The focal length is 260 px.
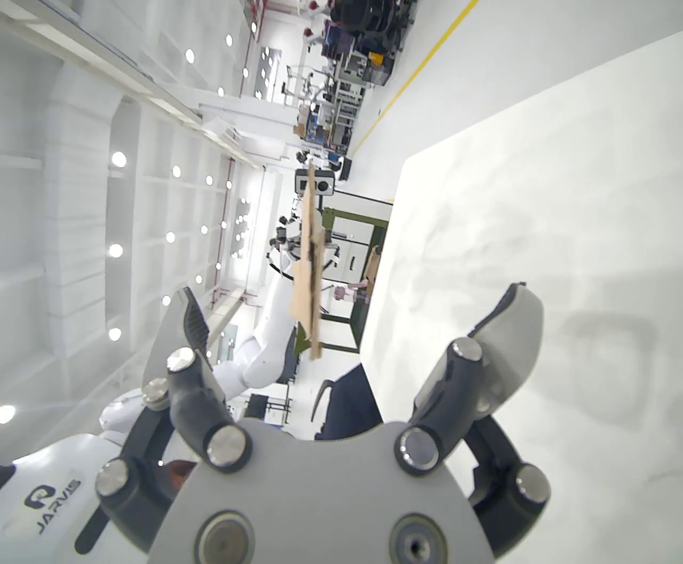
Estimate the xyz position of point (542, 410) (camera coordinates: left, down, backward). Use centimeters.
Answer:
(-19.3, 13.3, -21.5)

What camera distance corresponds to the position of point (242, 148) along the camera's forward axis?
6644mm

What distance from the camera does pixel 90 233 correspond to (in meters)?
3.888

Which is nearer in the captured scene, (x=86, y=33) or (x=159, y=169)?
(x=86, y=33)

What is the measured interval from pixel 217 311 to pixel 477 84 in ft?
23.047

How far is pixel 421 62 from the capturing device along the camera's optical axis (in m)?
2.325

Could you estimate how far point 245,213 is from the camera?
23.234 ft

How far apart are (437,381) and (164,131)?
6495 millimetres

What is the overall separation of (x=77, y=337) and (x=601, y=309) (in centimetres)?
589.2

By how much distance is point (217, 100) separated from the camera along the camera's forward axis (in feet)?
16.166

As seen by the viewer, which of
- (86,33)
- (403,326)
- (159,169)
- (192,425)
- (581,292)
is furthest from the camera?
(159,169)

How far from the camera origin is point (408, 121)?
2.393m

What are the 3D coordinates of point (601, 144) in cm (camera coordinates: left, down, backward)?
(-23.5, -10.7, -19.8)

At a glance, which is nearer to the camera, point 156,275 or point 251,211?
point 156,275

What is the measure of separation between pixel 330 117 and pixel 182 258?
15.230 ft

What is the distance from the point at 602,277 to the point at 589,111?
0.157 meters

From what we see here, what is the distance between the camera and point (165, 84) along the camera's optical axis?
4488mm

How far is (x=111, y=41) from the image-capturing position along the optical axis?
129.68 inches

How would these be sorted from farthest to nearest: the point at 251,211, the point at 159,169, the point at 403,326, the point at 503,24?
the point at 251,211
the point at 159,169
the point at 503,24
the point at 403,326

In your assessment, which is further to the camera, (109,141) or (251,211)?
(251,211)

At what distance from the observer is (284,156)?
6.485 m

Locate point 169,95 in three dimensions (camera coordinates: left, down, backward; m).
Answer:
(2.892, -2.986, -4.223)

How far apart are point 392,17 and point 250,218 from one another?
5.515 metres
